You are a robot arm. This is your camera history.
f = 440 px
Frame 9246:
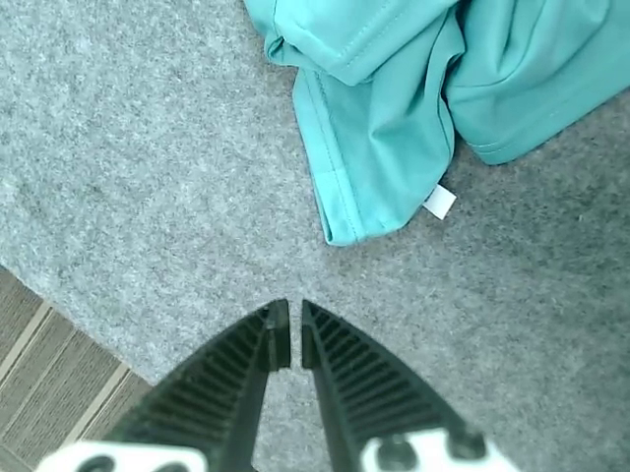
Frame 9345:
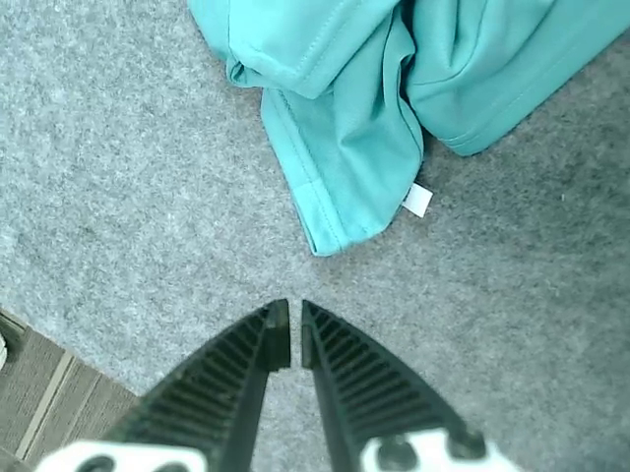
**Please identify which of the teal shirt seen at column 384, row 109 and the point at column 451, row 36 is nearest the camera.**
the point at column 451, row 36

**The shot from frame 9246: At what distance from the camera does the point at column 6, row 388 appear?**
about 109.7 centimetres

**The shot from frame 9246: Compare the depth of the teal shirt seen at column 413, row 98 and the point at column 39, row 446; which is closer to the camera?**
the teal shirt seen at column 413, row 98

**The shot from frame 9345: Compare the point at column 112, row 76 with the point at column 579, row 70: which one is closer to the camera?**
the point at column 579, row 70

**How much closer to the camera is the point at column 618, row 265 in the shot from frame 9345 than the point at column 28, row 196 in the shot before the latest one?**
4.2 centimetres

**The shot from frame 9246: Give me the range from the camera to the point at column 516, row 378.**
about 24.1 centimetres

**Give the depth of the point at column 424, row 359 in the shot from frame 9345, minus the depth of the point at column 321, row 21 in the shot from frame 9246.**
5.4 centimetres

